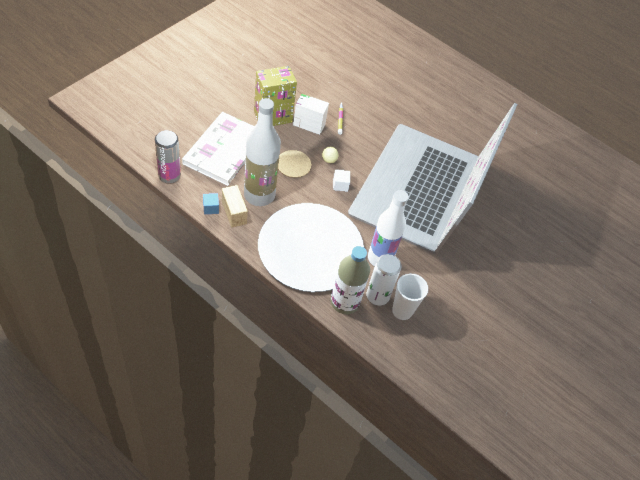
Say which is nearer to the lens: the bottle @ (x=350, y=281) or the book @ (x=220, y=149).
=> the bottle
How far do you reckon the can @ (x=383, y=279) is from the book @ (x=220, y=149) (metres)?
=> 0.56m
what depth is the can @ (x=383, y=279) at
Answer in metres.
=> 1.53m
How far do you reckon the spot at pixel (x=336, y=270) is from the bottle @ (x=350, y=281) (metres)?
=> 0.16m
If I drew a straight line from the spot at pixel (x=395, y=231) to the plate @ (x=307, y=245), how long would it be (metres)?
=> 0.23m
